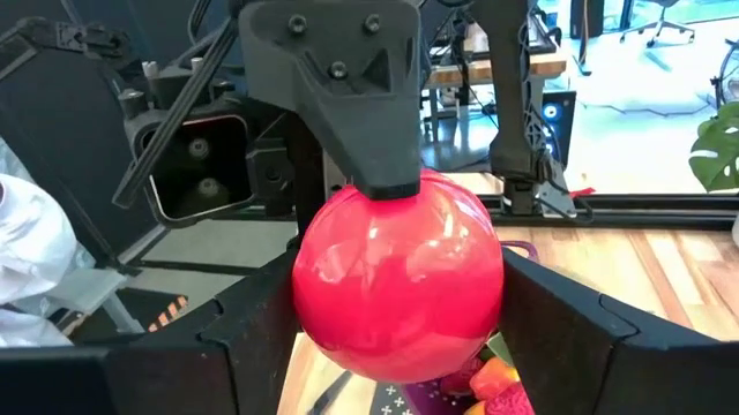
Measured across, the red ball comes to 5.0 centimeters.
